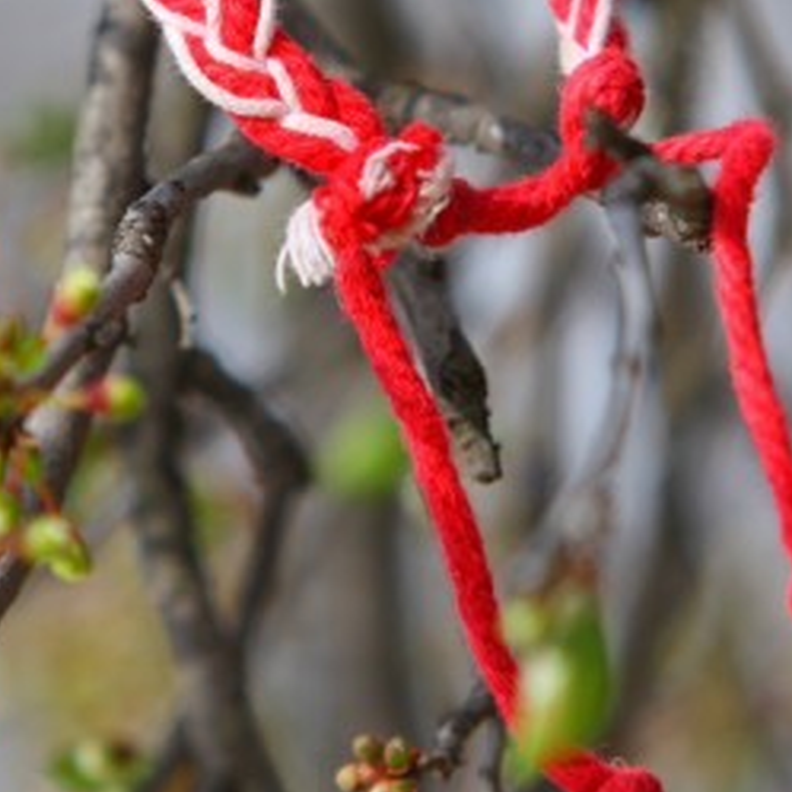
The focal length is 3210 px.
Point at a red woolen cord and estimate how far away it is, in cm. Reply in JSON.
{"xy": [411, 166], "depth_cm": 35.0}
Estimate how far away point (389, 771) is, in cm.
36.9
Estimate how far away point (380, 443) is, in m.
0.536
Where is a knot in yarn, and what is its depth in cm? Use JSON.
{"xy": [370, 205], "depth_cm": 34.9}
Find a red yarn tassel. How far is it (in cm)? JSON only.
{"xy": [469, 545], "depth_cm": 34.9}
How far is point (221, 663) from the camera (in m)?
0.470
